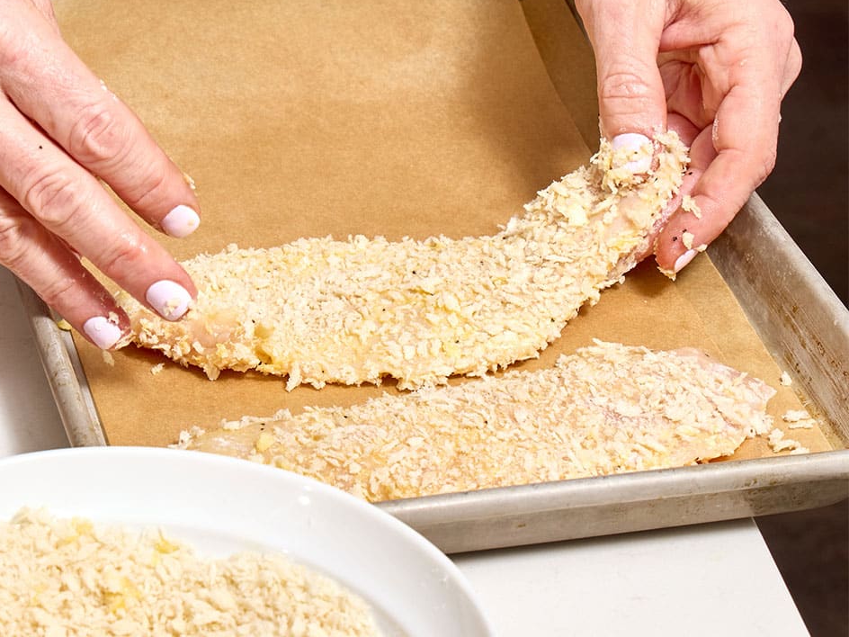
How long would the breaded chicken cutlet at pixel 513,425 be if I held it up to a ruler?
[A] 96 millimetres
[B] 187 millimetres
[B] 187 millimetres
Can you tell me which is farther away, the breaded chicken cutlet at pixel 513,425 or the beige parchment liner?
[A] the beige parchment liner
[B] the breaded chicken cutlet
[A] the beige parchment liner
